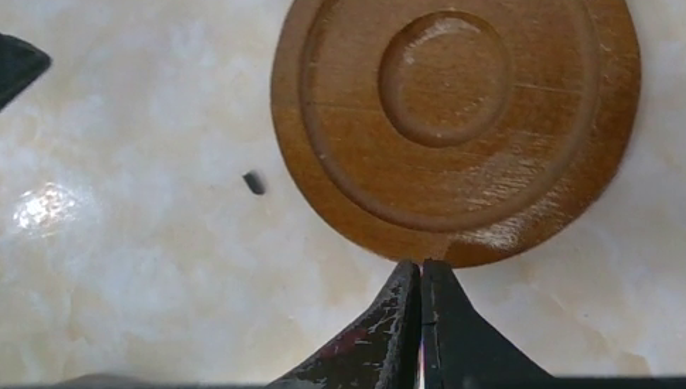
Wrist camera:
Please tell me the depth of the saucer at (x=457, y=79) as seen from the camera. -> Roughly 7.0 inches.
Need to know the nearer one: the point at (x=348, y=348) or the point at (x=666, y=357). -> The point at (x=348, y=348).
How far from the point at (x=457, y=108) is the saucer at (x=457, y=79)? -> Roughly 0.3 inches.
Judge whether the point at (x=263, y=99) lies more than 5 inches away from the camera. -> Yes.
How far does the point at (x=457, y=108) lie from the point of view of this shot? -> Roughly 7.0 inches.
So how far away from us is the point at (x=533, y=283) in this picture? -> Roughly 6.8 inches.
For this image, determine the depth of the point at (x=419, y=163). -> Roughly 7.0 inches.
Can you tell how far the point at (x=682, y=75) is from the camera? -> Roughly 6.2 inches.
